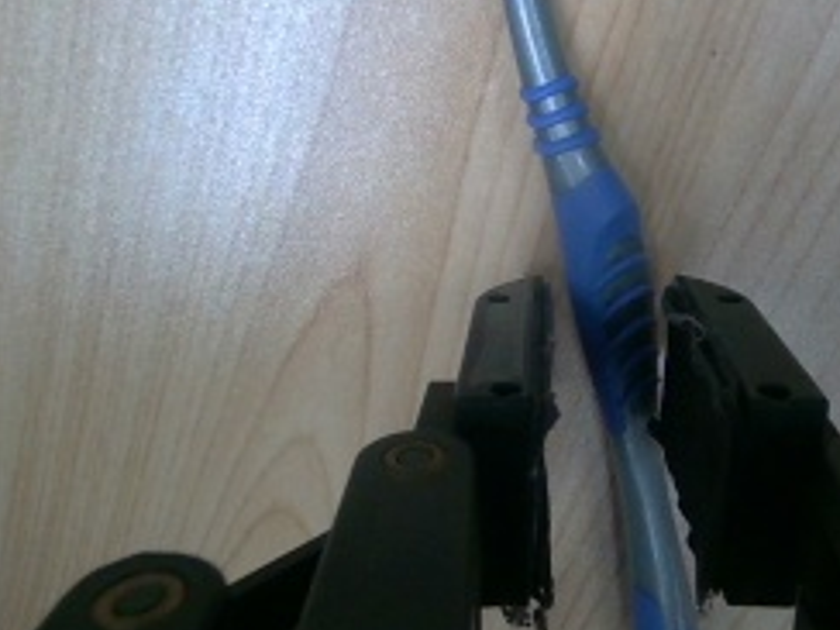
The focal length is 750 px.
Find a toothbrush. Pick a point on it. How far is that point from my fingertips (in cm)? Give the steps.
Where the fingertips would meet: pixel (591, 353), depth ≈ 11.2 cm
Toothbrush: pixel (614, 284), depth ≈ 8.7 cm
Ahead = object depth - fingertip depth = 8.7 - 11.2 = -2.5 cm
Right of the fingertips ≈ 0.1 cm
Down from the fingertips ≈ -0.9 cm
Distance = sqrt(ahead^2 + right^2 + down^2) = sqrt((-2.5)^2 + 0.1^2 + (-0.9)^2) = 2.7 cm
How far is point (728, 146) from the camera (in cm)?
10.6
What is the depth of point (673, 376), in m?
0.090
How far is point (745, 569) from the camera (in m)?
0.078
